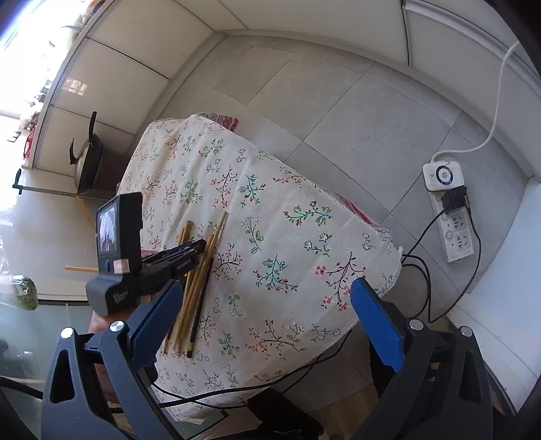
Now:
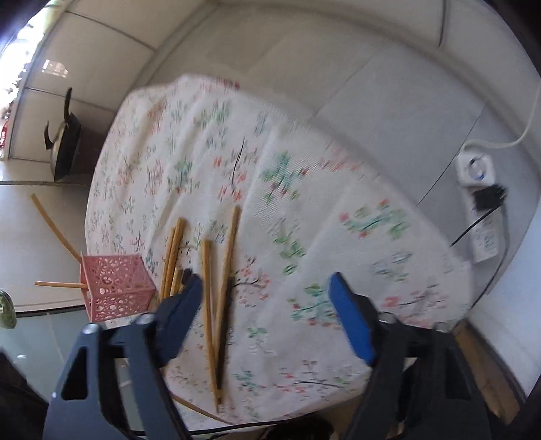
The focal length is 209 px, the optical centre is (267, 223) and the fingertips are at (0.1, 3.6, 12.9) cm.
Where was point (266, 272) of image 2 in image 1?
[240, 254]
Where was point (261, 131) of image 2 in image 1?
[240, 161]
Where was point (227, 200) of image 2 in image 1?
[219, 207]
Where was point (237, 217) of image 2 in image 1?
[225, 218]
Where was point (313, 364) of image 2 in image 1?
[271, 323]
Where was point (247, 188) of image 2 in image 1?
[231, 198]
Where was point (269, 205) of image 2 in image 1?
[243, 209]
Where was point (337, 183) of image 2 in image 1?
[283, 192]
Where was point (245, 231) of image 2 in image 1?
[229, 227]
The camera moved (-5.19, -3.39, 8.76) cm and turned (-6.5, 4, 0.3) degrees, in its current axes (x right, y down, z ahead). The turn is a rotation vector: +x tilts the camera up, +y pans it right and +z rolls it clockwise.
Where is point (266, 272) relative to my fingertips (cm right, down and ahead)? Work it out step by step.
Match in image 1: (240, 254)
Lens distortion: small
Corrected for the turn = (240, 254) rotated by (6.5, -4, -0.3) degrees = (225, 230)
Parallax in y = 230 - 272 = -42 px
Pixels from centre = 230 - 223 = 7 px
Depth = (focal length * move down - pixels from centre * move ahead) / parallax = (209 * (-3.39) - 7 * 8.76) / (-42) = (-708.51 - 61.32) / (-42) = -769.83 / (-42) = 18.3 cm
Right of the camera = (x - centre x) * depth / focal length = (266 - 267) * 18.3 / 209 = -0.1 cm
Down from the camera = (y - centre y) * depth / focal length = (272 - 223) * 18.3 / 209 = 4.3 cm
Offset = (right, down, depth) - fingertips = (-0.1, 4.3, 18.3) - (0.1, 3.6, 12.9) = (-0.2, 0.7, 5.4) cm
Between the fingers? no
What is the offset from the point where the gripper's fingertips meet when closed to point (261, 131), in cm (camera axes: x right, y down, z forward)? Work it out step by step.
Match in image 1: (240, 161)
Lens distortion: small
Corrected for the turn = (240, 161) rotated by (6.5, -4, -0.3) degrees = (223, 133)
Parallax in x = 223 - 261 = -38 px
Pixels from centre = 223 - 267 = -44 px
Depth = (focal length * move right - pixels from centre * move ahead) / parallax = (209 * (-5.19) - (-44) * 8.76) / (-38) = (-1084.71 - (-385.44)) / (-38) = -699.27 / (-38) = 18.4 cm
Right of the camera ~ -0.6 cm
Down from the camera ~ -8.6 cm
Offset = (right, down, depth) - fingertips = (-0.6, -8.6, 18.4) - (0.1, 3.6, 12.9) = (-0.7, -12.2, 5.5) cm
Between the fingers? no
